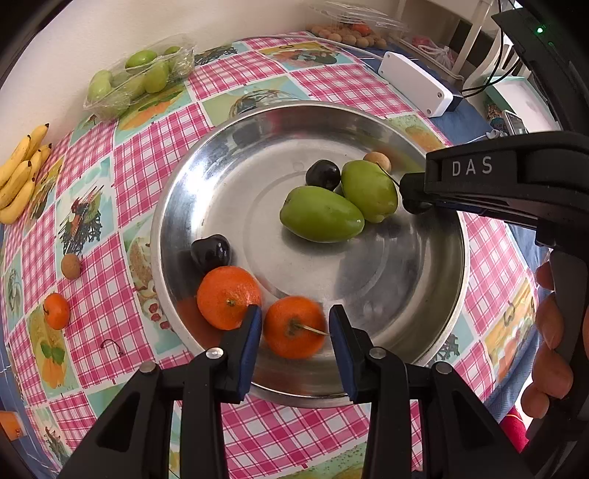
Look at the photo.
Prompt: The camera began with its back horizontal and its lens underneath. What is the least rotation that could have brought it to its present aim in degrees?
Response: 19

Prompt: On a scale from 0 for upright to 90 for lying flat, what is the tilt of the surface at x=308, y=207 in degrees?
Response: 77

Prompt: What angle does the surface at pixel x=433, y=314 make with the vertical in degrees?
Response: 25

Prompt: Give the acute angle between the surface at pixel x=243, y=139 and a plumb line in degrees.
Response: 30

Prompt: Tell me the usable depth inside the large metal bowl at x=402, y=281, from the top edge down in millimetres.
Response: 31

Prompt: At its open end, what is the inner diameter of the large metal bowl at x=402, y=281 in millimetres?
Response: 218

